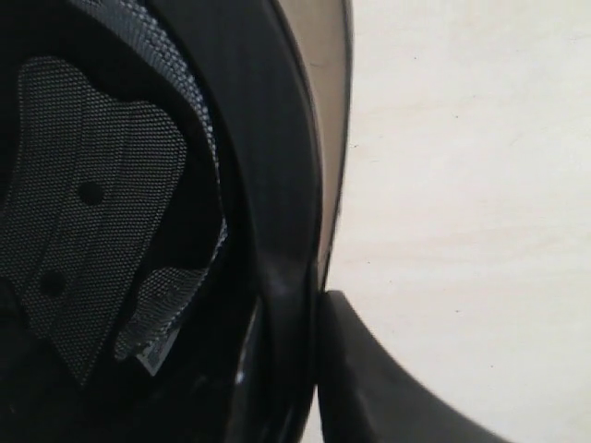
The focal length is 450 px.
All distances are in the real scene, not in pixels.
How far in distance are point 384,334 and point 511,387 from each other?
0.282 feet

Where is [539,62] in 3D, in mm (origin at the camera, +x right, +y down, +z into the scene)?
(135, -78, 252)

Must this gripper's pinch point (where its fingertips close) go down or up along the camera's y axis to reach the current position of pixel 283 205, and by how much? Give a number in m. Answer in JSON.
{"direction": "up", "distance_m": 0.032}

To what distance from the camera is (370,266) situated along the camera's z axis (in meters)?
0.266

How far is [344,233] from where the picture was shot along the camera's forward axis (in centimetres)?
26.2

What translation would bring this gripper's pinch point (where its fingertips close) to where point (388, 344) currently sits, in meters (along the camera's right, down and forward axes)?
(0.057, 0.053, 0.156)

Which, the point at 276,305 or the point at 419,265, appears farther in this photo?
the point at 419,265

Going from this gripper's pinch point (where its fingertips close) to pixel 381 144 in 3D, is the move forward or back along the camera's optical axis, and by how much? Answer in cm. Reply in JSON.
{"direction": "forward", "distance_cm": 13.5}

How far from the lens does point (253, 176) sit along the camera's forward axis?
0.100 metres

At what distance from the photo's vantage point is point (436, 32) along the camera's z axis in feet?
0.811

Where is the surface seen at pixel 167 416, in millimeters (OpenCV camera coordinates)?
(-18, 30, 65)

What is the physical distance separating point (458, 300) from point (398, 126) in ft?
0.358

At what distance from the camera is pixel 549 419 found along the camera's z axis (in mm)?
286

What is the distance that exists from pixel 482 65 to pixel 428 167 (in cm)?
6.2

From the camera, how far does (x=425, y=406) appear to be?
0.068 metres

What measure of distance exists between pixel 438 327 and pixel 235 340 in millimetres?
214

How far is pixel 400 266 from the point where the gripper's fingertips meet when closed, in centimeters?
15.9

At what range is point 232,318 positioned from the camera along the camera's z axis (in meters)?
0.100

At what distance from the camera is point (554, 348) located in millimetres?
279

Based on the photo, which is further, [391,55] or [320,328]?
[391,55]

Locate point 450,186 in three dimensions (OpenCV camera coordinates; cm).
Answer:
(8.9, -1.0, 26.1)

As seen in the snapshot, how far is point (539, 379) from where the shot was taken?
282 millimetres

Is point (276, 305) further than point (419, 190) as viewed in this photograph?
No

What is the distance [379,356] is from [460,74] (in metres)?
0.208
